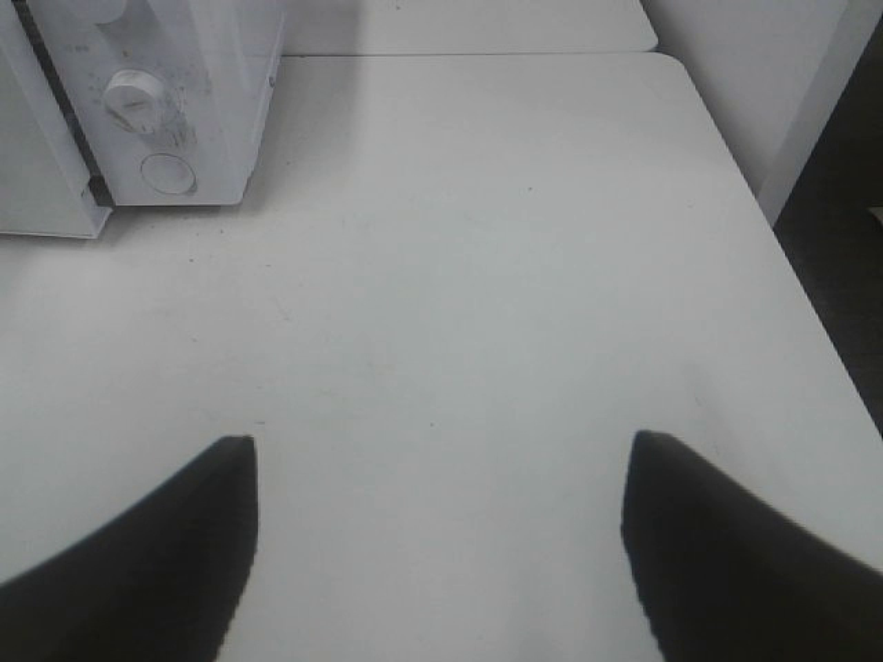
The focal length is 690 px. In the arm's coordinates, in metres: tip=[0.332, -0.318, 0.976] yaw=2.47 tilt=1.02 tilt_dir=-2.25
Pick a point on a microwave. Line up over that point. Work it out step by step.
Microwave: at (166, 124)
Spot straight below the gripper: below the picture
Gap right in the picture ≈ -0.174 m
Gap up in the picture ≈ 0.331 m
Picture right, in the arm's axes = (cos(yaw), sin(yaw)) = (cos(2.47), sin(2.47)) = (-0.783, 0.622)
Picture up, in the arm's axes = (-sin(yaw), cos(yaw)) = (-0.622, -0.783)
Move = gap right · picture right + gap up · picture up = -0.174 · (-0.783, 0.622) + 0.331 · (-0.622, -0.783) = (-0.070, -0.367) m
New position = tip + move = (0.332, -0.318) + (-0.070, -0.367) = (0.262, -0.685) m
Distance to move = √((-0.070)² + (-0.367)²) = 0.374 m
Lined up already (within 0.02 m)? 0.374 ≥ 0.02, so no
